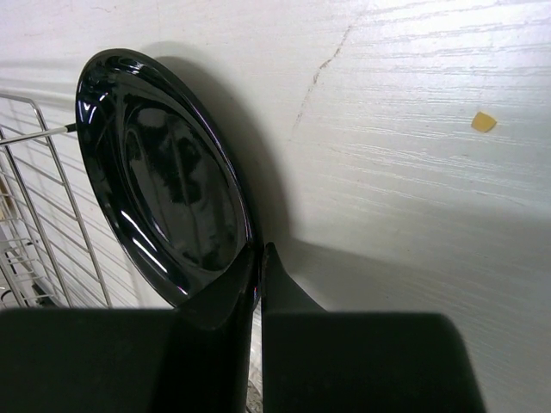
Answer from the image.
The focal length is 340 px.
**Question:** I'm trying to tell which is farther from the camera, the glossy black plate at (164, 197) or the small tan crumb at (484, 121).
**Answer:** glossy black plate

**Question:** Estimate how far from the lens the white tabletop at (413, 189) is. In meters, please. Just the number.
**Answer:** 0.103

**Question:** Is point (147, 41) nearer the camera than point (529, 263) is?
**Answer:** No

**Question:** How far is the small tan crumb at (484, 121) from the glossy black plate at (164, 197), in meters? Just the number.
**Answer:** 0.153

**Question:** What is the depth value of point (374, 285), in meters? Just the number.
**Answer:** 0.127

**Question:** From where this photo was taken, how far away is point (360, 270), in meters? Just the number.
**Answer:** 0.129

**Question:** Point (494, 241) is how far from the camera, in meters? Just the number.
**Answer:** 0.093

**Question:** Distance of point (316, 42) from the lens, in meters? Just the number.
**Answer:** 0.105

